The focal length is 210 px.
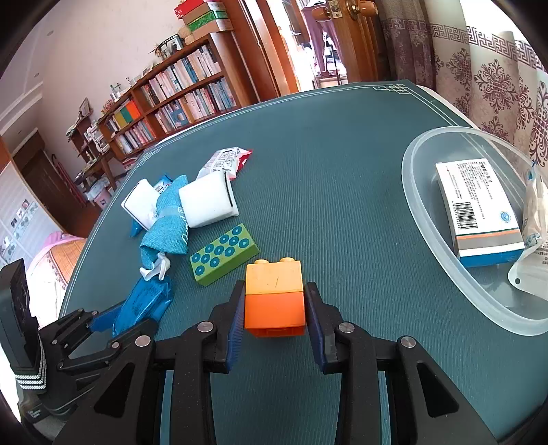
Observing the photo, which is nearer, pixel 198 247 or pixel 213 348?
pixel 213 348

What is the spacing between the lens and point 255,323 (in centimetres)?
10.3

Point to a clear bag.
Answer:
(534, 212)

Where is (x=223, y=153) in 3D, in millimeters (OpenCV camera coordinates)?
(-68, -103, 259)

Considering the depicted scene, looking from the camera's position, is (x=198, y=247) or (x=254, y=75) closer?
(x=198, y=247)

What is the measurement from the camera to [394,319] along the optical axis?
112 millimetres

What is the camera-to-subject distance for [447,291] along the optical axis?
10.6 centimetres

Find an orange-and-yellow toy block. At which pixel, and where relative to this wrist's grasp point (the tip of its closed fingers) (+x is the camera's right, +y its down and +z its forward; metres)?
[274,298], offset (-0.001, -0.001, -0.021)

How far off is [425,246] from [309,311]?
109 mm

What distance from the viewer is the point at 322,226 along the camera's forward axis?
0.573 feet

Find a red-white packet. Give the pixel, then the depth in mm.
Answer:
(226, 161), 245 mm

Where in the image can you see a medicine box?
(480, 212)

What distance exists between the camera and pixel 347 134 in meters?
0.249

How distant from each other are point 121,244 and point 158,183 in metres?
0.115

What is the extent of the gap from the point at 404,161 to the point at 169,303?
0.803 feet

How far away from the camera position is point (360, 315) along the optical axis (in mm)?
122

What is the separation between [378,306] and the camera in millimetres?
121

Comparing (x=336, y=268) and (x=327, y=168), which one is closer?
(x=336, y=268)

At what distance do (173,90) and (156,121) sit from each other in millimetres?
332

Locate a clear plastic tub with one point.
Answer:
(445, 260)

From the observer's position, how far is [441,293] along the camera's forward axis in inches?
4.22

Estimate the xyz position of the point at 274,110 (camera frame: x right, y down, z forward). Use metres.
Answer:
(-0.001, -0.249, 0.379)
